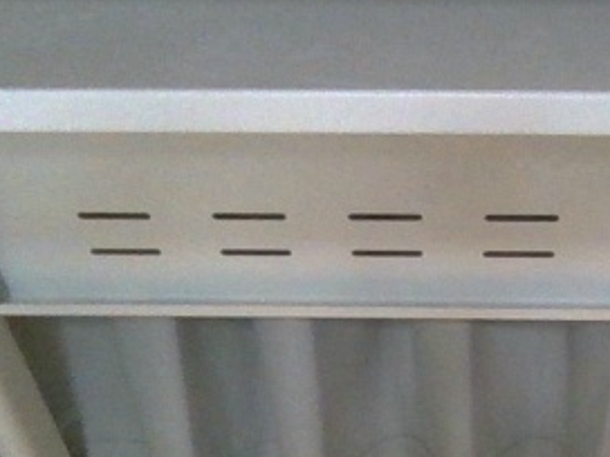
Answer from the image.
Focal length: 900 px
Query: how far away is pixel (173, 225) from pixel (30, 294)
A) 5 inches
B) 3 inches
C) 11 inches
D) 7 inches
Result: A
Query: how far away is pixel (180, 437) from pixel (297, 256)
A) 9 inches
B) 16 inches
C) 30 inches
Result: A
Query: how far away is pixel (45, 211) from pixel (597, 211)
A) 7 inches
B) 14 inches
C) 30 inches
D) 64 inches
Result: B
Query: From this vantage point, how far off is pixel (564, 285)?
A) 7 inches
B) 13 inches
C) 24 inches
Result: C
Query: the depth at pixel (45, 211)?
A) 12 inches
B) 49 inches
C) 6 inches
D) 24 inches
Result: D
